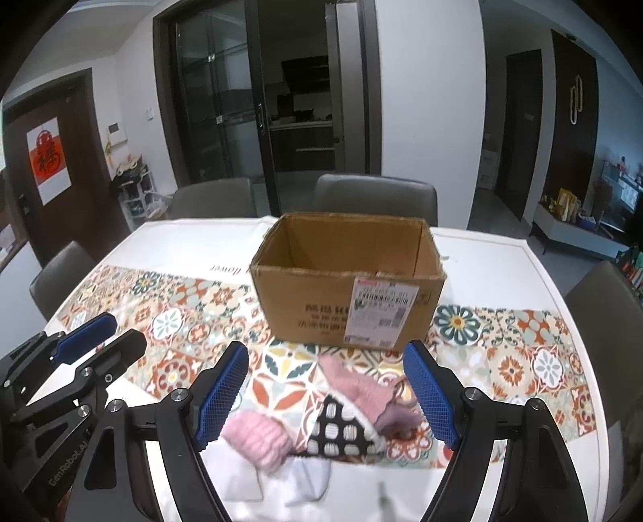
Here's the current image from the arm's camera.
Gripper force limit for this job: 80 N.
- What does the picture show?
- Robot grippers with blue pads reach over a white dining table that holds a box and some small cloth items on a patterned runner, with chairs and doorways behind.
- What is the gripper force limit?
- 80 N
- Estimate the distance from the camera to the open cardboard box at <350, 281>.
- 27.1 centimeters
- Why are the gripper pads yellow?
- They aren't yellow; the gripper pads are blue.
